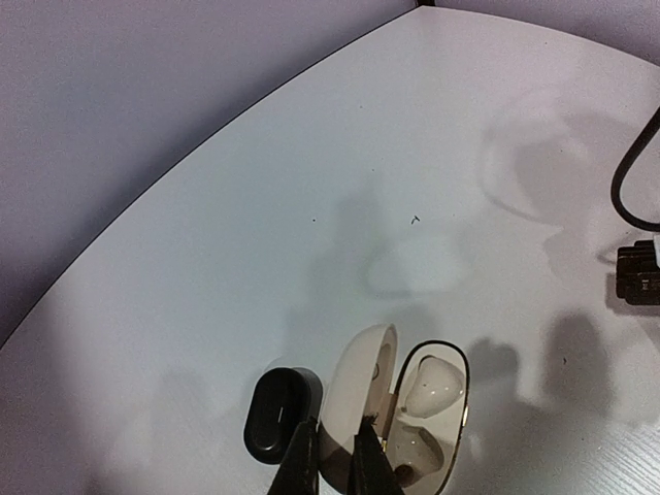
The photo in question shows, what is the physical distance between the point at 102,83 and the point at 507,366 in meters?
0.533

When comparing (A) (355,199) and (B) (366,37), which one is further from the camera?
(B) (366,37)

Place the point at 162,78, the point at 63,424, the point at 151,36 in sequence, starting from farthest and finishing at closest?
the point at 162,78
the point at 151,36
the point at 63,424

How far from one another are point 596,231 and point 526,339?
0.120 metres

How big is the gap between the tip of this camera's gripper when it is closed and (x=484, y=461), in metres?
0.148

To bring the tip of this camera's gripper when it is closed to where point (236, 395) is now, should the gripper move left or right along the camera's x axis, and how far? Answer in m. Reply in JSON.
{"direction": "left", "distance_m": 0.067}

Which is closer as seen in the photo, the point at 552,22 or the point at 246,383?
the point at 246,383

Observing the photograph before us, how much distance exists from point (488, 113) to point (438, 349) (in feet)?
1.123

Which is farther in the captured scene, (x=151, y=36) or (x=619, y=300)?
(x=151, y=36)

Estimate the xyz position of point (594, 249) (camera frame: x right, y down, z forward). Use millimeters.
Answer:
(219, 0, 226)

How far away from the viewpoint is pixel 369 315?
10.16 inches

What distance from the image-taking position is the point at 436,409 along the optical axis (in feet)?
0.318

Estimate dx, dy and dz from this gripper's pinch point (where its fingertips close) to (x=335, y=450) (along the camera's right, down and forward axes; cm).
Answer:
(0.1, -0.1, -1.0)

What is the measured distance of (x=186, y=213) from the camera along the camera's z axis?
0.395 metres

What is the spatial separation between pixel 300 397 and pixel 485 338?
0.131m

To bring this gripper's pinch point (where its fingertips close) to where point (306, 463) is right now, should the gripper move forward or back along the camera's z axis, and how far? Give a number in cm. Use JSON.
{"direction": "back", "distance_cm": 2.2}

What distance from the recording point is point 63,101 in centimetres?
34.4

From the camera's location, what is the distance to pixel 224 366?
266mm

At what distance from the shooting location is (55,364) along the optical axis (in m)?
0.321

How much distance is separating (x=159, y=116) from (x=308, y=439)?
49.5 cm

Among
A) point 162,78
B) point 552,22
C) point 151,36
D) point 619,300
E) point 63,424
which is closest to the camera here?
point 619,300

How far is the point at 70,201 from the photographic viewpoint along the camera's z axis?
0.414 m

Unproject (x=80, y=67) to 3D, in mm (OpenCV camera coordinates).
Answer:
(-307, -232, 338)

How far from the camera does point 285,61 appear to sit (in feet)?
1.764

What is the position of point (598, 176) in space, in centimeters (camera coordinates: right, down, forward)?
(26.4, -6.9, 26.0)

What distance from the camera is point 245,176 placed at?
0.402 metres

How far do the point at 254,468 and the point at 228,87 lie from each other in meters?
0.504
